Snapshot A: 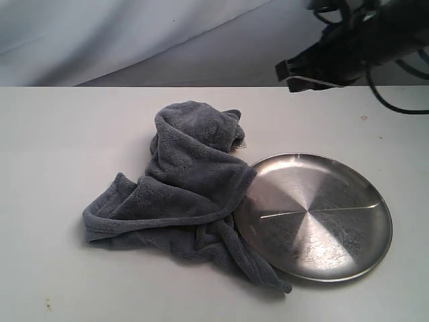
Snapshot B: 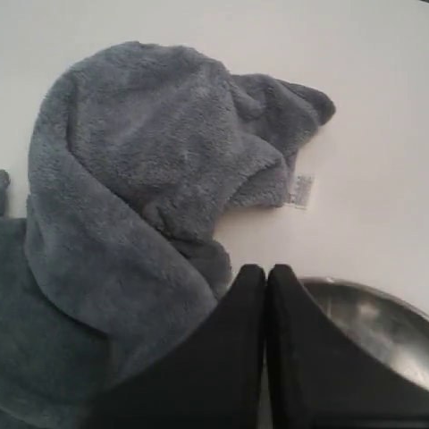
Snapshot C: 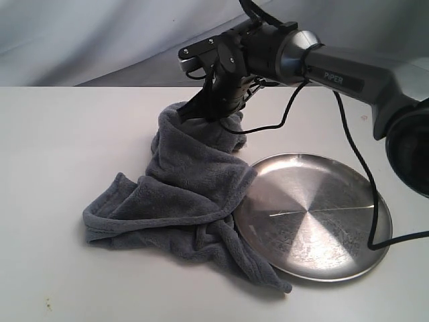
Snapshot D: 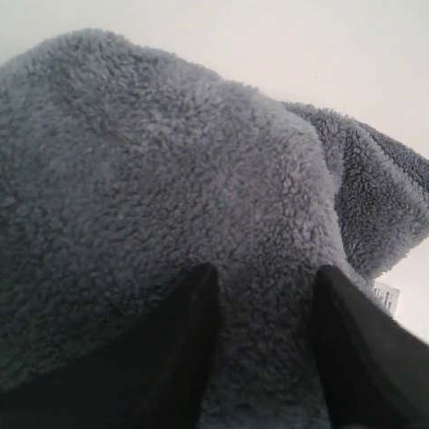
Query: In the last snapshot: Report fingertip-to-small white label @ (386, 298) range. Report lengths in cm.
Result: 3.7
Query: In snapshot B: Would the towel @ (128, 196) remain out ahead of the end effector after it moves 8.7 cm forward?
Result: Yes
